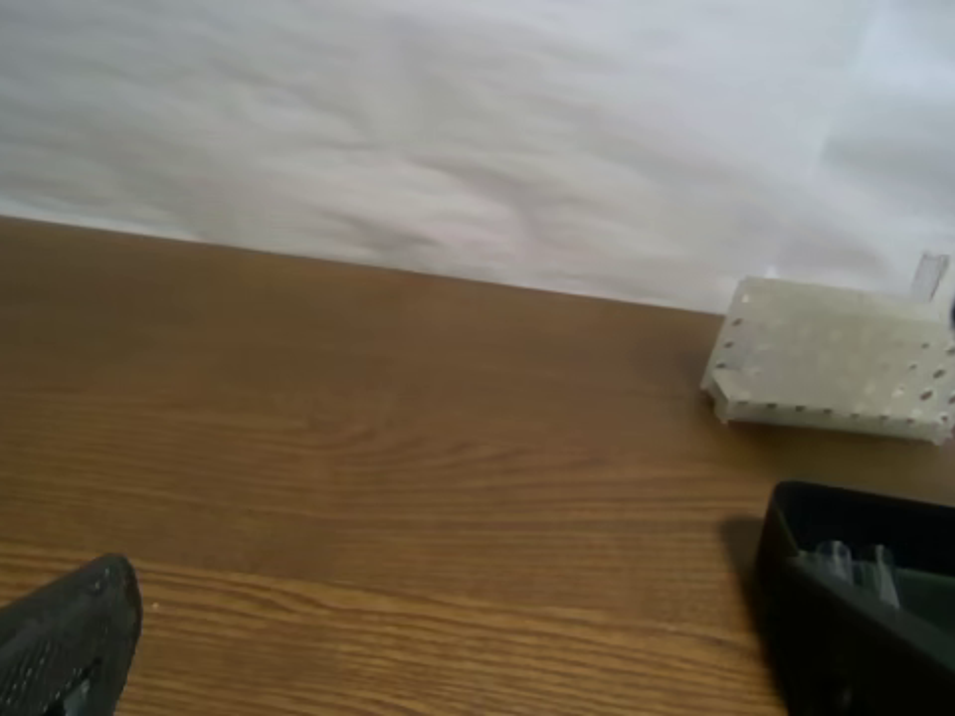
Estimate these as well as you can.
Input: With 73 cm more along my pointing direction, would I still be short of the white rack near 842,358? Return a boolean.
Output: false
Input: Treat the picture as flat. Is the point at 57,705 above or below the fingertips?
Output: below
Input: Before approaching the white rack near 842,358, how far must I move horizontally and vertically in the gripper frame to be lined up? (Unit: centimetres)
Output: right 26.6 cm, down 12.3 cm
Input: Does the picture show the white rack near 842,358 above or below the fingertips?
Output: above
